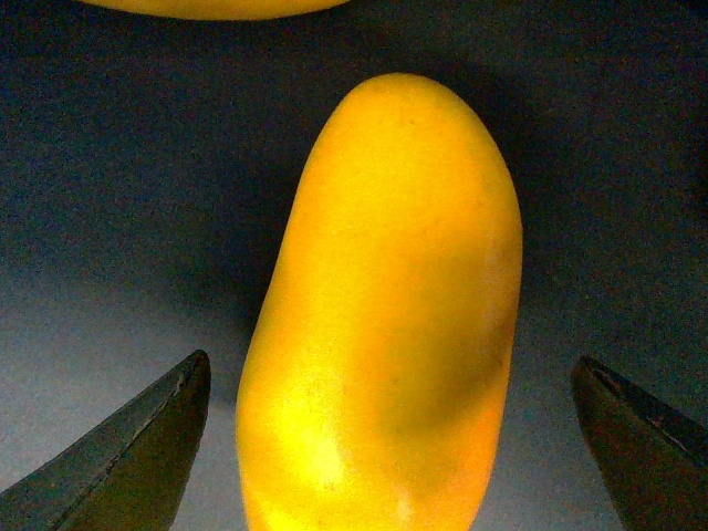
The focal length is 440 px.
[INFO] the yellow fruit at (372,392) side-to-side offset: left: 0.005 m
